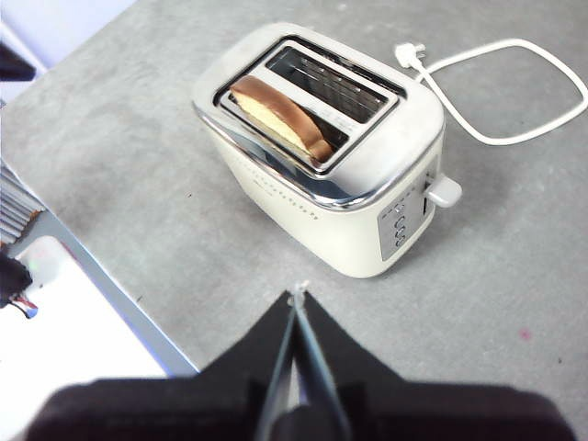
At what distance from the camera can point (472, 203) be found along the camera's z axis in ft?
1.66

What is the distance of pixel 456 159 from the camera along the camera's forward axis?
53.8cm

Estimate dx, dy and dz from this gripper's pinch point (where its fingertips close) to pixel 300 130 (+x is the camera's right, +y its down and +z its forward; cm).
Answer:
(0.0, -9.9, 20.4)

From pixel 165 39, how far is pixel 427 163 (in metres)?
0.64

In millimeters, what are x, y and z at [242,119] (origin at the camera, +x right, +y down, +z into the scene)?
(-57, -96, 400)

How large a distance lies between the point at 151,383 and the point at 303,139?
299mm

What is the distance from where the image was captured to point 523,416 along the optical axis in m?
0.05

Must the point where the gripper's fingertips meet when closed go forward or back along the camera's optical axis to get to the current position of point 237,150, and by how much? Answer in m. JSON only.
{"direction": "forward", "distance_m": 0.260}

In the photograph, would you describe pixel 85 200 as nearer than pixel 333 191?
No

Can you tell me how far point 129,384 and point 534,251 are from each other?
1.620 ft

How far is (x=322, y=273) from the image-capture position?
504 mm

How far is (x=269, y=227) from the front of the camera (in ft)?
1.81

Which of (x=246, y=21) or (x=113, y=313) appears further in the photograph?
(x=246, y=21)

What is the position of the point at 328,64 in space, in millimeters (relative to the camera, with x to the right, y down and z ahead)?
(27, -153, 410)

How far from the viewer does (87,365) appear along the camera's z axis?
20.39 inches

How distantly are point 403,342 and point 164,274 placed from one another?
31.5cm

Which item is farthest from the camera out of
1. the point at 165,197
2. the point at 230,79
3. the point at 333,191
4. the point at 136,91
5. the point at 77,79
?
the point at 77,79

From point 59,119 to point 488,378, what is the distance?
0.79 meters

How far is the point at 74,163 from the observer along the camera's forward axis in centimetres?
69.0

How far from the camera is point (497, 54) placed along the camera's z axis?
0.60 m

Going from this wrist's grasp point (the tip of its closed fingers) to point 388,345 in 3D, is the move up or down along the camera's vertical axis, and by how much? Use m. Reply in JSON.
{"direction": "down", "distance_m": 0.111}

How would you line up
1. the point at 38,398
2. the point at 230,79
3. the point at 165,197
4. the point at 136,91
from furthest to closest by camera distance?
the point at 136,91
the point at 165,197
the point at 38,398
the point at 230,79

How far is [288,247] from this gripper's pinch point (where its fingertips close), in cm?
39.8

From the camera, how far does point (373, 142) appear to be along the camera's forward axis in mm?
354

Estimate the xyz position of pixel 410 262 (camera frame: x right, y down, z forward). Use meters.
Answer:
(0.128, 0.051, 0.487)

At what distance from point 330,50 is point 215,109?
129 millimetres

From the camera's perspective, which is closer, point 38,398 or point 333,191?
point 333,191
